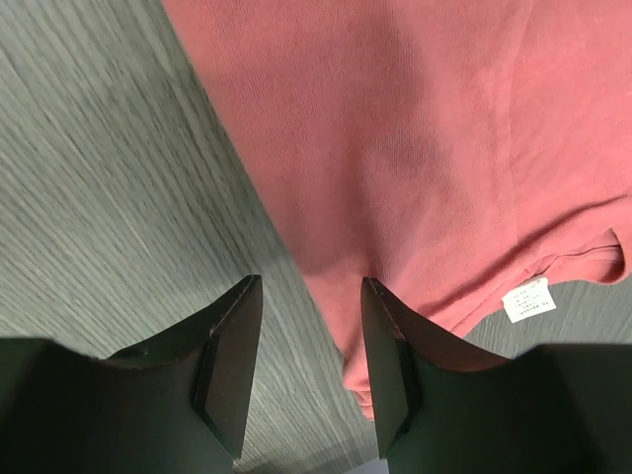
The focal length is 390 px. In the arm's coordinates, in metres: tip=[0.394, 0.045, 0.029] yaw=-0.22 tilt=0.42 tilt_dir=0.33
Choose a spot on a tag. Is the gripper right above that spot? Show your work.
Tag: at (529, 300)
Going straight down, the gripper lands at: (300, 265)
Gap right in the picture ~ 0.134 m
Gap up in the picture ~ -0.058 m
Picture right, in the arm's axes = (cos(yaw), sin(yaw)) = (cos(-0.22), sin(-0.22)) = (0.976, -0.218)
Picture up, in the arm's axes = (-sin(yaw), cos(yaw)) = (0.218, 0.976)
Move = gap right * picture right + gap up * picture up = 0.134 * (0.976, -0.218) + (-0.058) * (0.218, 0.976) = (0.118, -0.086) m
New position = tip + move = (0.394, 0.045) + (0.118, -0.086) = (0.512, -0.041) m
Distance to move = sqrt(0.118**2 + (-0.086)**2) = 0.146 m
Lined up (within 0.02 m)? 0.146 >= 0.02, so no
